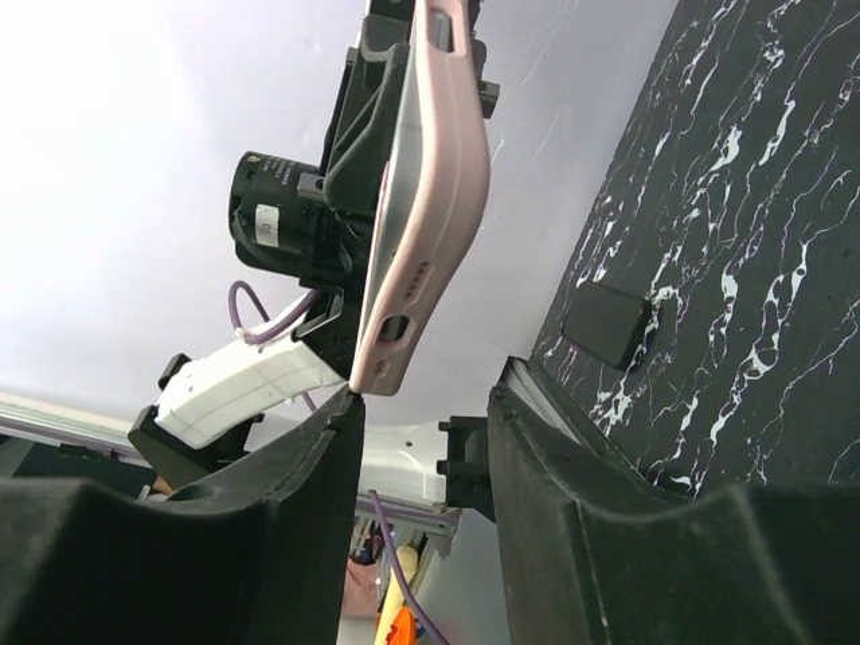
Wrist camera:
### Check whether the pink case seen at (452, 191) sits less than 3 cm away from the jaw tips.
no

